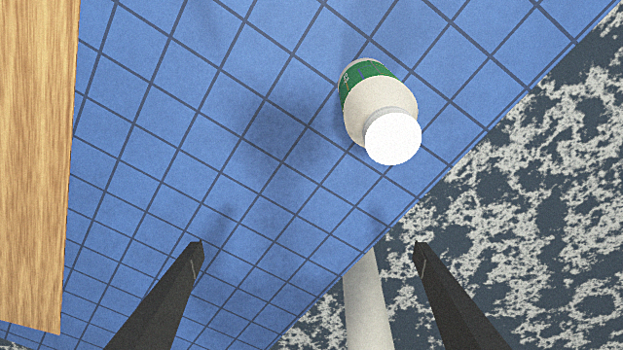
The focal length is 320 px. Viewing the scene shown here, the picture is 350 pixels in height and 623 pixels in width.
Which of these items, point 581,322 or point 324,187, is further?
point 581,322

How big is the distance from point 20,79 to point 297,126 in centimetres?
25.4

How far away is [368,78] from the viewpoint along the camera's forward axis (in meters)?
0.205

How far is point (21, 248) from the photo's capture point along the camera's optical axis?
0.386m

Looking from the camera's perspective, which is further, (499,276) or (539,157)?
(499,276)

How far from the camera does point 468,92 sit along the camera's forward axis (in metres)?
0.285

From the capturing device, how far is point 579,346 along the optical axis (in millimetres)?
1438

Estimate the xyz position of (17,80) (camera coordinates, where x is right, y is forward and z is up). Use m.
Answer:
(-0.268, 0.290, 0.086)

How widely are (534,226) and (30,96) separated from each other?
54.02 inches

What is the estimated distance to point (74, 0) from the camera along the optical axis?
0.845 feet

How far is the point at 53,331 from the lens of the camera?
0.460 m

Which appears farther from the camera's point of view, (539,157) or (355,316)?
(539,157)

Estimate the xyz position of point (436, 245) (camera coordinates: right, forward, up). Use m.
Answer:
(0.467, 1.186, -0.263)

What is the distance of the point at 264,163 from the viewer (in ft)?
1.065

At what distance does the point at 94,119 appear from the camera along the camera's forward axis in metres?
0.307

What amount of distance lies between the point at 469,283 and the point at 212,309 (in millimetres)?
1166

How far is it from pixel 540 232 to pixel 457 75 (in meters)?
1.153
